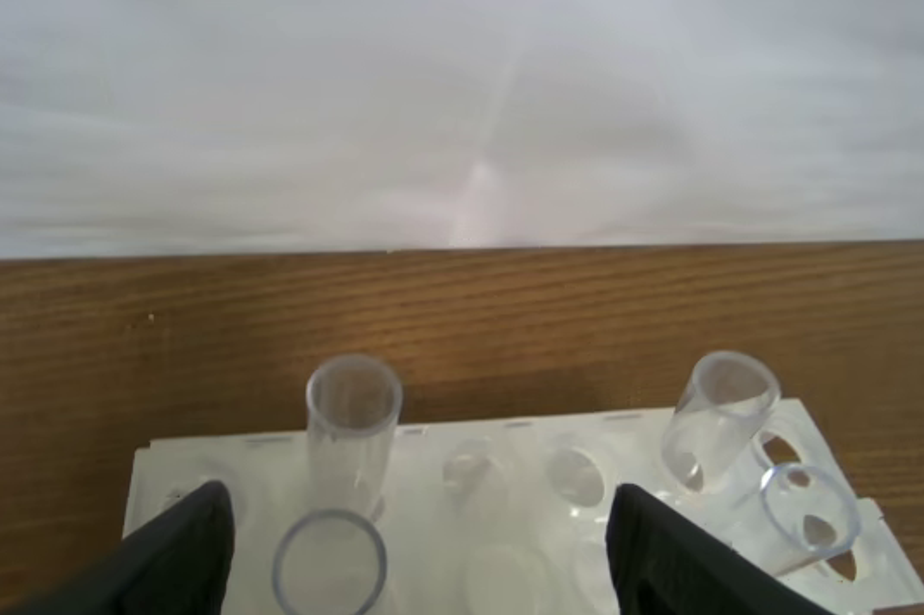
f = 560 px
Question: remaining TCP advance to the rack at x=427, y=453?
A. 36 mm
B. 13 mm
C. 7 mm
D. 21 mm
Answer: A

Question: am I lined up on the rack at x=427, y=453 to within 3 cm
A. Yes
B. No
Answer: A

